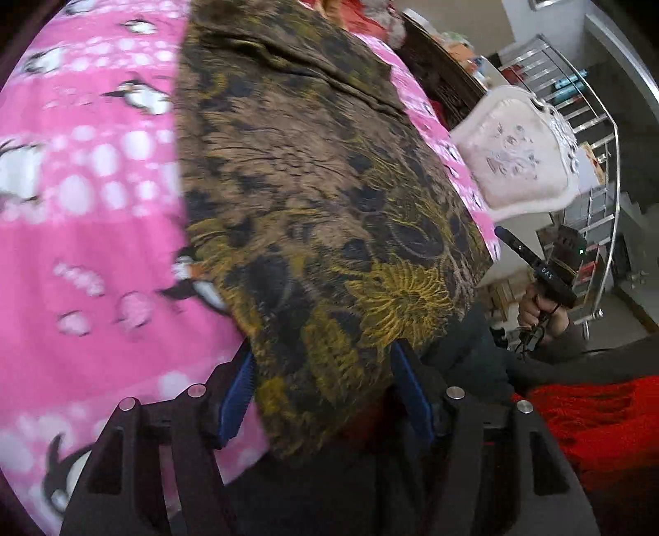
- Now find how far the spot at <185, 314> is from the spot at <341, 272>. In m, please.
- 0.094 m.
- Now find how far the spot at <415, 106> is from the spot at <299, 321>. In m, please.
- 0.609 m.
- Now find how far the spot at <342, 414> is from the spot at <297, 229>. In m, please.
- 0.109 m.
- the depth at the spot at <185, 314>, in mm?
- 95 mm.
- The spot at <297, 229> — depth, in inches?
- 5.9 in.
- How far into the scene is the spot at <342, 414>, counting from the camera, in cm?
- 12.2 cm.
